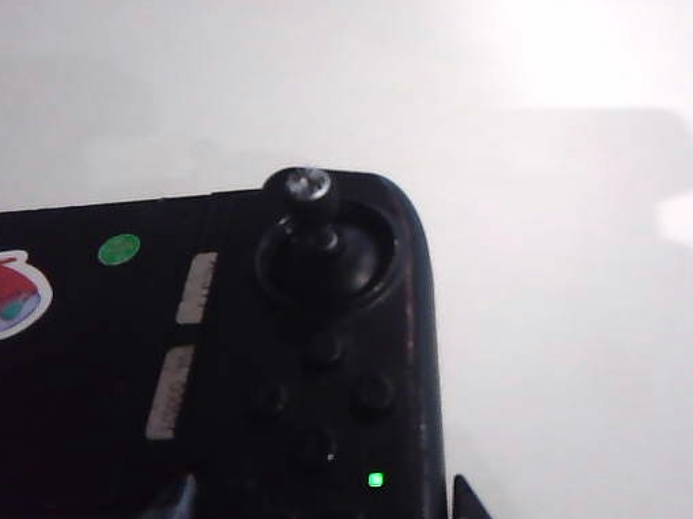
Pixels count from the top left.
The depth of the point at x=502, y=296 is 0.16 m.
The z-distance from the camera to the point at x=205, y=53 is 0.23 m.
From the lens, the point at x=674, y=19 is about 0.20 m away.
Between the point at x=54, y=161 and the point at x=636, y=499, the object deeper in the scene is the point at x=54, y=161.
